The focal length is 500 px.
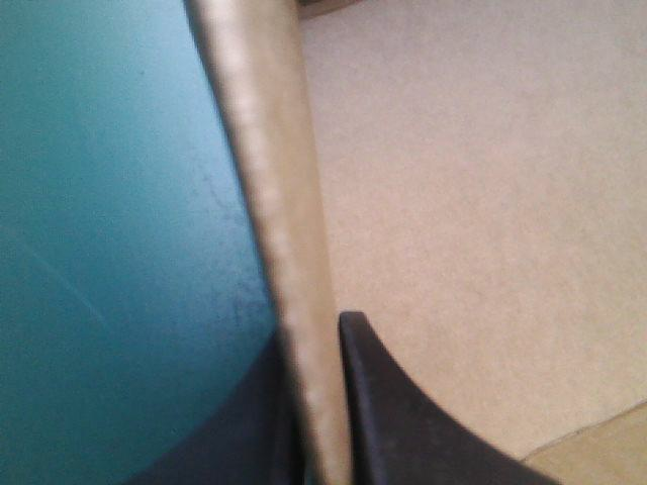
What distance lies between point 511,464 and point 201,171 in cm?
23.8

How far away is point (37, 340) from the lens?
0.811 ft

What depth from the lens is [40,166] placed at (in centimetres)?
26.8

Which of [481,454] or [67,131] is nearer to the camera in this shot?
[481,454]

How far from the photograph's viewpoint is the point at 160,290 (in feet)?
0.85

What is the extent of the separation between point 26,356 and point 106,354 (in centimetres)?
3.7

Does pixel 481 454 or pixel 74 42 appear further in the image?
pixel 74 42

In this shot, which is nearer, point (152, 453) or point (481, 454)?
point (481, 454)

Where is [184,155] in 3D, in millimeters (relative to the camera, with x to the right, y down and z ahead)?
(-74, -34, 276)

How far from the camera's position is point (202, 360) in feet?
0.83

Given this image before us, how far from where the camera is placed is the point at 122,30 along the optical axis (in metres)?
0.29

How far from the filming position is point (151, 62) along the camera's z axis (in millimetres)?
288

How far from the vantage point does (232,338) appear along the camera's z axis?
256 mm

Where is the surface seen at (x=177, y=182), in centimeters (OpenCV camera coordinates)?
(-7.7, -1.9, 27.2)

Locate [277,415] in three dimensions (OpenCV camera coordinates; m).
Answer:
(-0.006, 0.029, 0.075)

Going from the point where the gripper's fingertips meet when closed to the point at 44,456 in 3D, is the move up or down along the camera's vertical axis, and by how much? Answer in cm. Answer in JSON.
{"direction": "down", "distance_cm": 8.0}

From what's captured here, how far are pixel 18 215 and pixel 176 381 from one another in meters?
0.12

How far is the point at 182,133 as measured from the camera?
0.28m

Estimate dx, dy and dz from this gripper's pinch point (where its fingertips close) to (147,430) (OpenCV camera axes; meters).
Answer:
(-0.084, 0.071, 0.122)

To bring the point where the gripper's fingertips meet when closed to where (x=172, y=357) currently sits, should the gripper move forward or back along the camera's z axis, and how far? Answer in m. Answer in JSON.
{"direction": "forward", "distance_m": 0.131}

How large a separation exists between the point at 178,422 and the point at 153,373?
27mm

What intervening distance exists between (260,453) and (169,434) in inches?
8.00

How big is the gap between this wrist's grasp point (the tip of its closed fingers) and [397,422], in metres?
0.05

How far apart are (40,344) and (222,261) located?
95 millimetres

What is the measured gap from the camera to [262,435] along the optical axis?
69 mm
